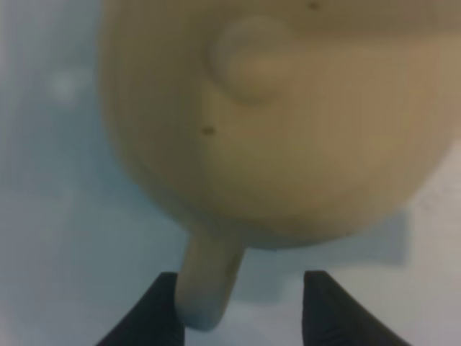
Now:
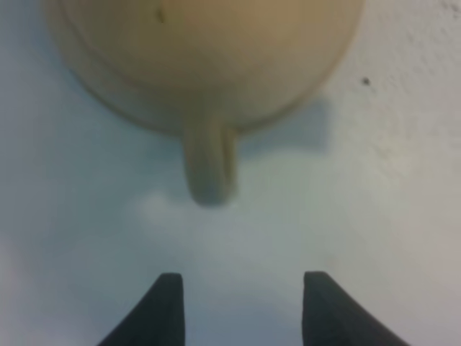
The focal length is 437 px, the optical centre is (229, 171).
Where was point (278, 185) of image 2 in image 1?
[403, 312]
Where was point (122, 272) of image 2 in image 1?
out of view
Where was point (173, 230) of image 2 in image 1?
out of view
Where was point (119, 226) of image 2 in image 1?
out of view
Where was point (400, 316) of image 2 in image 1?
out of view
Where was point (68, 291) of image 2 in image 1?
out of view
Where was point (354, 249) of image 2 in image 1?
out of view
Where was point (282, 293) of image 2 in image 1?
out of view
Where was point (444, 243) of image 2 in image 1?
out of view
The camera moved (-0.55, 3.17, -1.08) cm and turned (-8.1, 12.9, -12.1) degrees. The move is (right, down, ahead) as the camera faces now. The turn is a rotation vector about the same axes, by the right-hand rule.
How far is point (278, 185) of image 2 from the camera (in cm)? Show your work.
Same point in image 1: (403, 312)
Lens distortion: small
Without the rotation = (403, 312) rotated by (8.1, -12.9, 12.1) degrees = (269, 261)
Shift in y = 261 - 185 = 76 px
Pixels from centre = 261 - 171 = 90 px
Depth = (focal length * move down - pixels from centre * move ahead) / shift = (437 * 3.17 - 90 * (-1.08)) / 76 = (1385.29 - (-97.2)) / 76 = 1482.49 / 76 = 19.5 cm
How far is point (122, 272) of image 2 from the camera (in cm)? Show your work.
Same point in image 1: out of view, so can't triangulate
Depth by eye: about 22.1 cm
